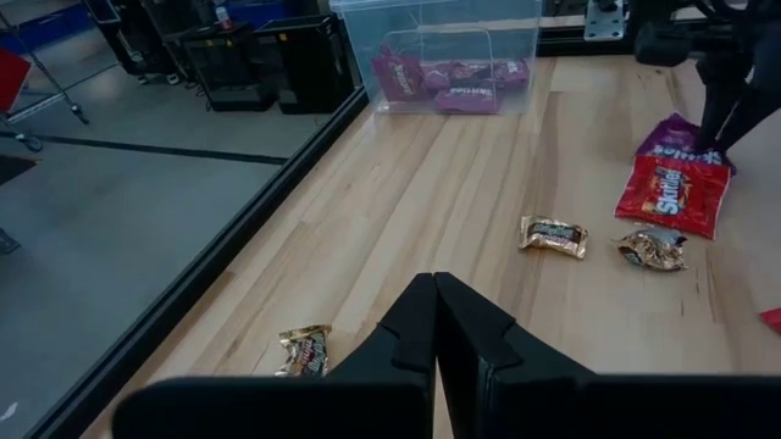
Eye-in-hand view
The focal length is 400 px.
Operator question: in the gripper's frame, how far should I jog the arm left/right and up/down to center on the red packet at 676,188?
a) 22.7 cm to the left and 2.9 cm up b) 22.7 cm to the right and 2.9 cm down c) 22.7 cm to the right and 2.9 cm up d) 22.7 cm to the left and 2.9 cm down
b) 22.7 cm to the right and 2.9 cm down
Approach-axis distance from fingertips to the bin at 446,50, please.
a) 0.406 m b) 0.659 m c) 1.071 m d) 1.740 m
a) 0.406 m
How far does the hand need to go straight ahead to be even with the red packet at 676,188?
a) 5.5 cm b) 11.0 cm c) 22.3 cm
c) 22.3 cm
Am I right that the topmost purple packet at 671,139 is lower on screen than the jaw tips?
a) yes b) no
b) no
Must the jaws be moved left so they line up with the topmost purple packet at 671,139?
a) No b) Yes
a) No
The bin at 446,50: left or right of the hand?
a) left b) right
b) right
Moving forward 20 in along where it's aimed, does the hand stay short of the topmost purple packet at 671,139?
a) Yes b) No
b) No
